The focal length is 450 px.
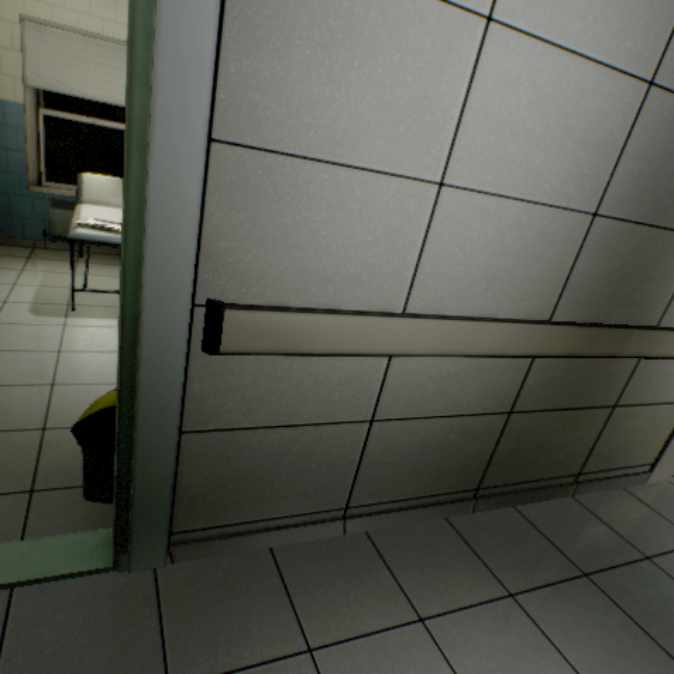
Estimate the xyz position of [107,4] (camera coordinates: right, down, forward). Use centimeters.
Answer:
(-250, -360, 478)

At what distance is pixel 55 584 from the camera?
62.1 inches

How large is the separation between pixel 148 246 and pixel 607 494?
318cm

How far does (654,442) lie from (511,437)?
1.36m

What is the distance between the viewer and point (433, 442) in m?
2.20

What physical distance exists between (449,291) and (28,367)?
2752 millimetres

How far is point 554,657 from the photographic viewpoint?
185cm

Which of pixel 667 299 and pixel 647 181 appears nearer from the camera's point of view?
pixel 647 181

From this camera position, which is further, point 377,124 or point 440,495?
point 440,495

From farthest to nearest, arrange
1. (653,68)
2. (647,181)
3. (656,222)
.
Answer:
(656,222) → (647,181) → (653,68)

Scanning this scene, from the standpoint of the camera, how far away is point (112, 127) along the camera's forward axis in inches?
209

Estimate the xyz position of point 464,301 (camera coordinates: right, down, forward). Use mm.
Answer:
(512, -144, 1909)

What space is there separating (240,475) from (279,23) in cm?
152

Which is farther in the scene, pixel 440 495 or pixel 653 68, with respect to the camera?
pixel 440 495

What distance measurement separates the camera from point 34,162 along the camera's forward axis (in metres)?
4.99

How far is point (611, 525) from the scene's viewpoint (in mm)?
2768

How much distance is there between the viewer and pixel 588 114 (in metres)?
1.79

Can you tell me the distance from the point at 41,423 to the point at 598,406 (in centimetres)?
313

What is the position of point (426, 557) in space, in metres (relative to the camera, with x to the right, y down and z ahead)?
(0.42, 1.05, 2.17)

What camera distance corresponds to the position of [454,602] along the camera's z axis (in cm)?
197

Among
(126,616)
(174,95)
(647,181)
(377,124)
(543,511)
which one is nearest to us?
(174,95)

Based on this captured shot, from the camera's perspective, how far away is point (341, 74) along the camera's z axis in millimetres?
1335

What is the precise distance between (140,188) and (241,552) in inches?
60.7
